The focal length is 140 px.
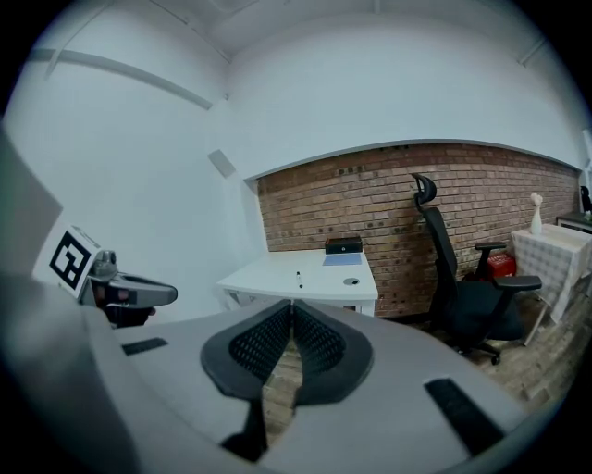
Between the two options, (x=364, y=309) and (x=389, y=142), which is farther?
(x=389, y=142)

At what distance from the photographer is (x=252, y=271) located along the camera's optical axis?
0.84 m

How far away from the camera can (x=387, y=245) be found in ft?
2.98

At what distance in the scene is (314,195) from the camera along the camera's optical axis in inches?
41.10

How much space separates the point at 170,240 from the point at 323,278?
872mm

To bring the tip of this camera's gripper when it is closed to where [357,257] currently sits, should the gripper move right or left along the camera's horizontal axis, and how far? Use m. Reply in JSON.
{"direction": "right", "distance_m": 0.375}

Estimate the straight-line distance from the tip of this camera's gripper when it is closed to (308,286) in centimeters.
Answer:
49.5

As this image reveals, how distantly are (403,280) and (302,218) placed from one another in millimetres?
951

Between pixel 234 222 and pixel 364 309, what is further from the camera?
pixel 234 222

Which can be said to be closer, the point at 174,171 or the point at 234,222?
the point at 174,171

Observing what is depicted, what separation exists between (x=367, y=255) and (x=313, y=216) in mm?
511

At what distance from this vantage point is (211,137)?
936 mm

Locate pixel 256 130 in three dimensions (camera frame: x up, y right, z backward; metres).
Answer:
(0.834, -0.304, -0.952)

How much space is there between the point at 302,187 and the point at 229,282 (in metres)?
0.84

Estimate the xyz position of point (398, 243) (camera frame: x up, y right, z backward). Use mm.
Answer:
(-67, 748, -874)

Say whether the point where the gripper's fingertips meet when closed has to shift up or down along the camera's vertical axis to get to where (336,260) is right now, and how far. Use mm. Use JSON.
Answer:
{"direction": "down", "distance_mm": 105}

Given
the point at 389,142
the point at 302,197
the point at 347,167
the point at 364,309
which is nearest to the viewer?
the point at 364,309

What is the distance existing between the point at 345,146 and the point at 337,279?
78.6cm

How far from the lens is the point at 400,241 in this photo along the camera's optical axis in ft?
2.85

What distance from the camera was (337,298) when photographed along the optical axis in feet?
1.57

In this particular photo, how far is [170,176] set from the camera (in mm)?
664

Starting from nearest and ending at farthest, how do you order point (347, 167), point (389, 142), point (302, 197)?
point (389, 142) → point (347, 167) → point (302, 197)

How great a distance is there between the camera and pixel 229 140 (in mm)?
1036

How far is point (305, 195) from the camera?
42.11 inches

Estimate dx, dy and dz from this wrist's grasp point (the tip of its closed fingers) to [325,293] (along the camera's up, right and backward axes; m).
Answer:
(-0.173, 0.122, -0.389)

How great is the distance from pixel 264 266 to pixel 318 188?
0.69m

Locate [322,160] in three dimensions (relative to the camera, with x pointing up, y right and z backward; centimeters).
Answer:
(55.3, 21.0, -97.5)
